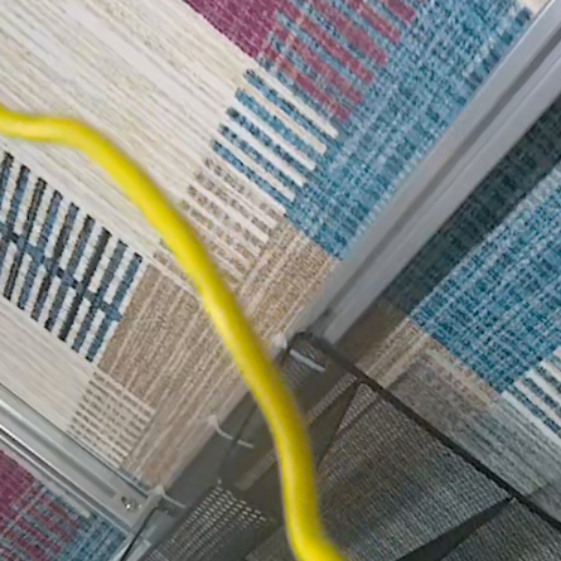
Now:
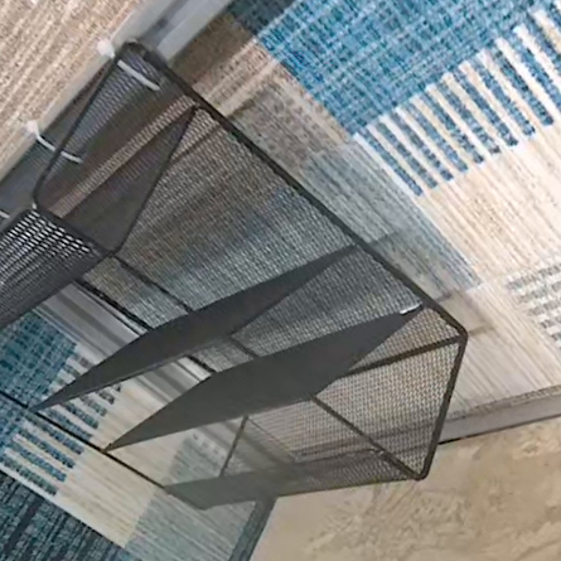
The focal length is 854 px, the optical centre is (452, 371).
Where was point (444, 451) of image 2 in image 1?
out of view
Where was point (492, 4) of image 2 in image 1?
out of view
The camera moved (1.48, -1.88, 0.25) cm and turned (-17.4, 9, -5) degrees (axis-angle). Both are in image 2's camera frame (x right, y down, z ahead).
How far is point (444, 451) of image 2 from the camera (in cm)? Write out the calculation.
Match in image 1: out of view, so can't triangulate
Depth ≈ 75.0 cm
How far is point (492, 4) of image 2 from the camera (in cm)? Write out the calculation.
Match in image 1: out of view, so can't triangulate
Depth ≈ 47.3 cm
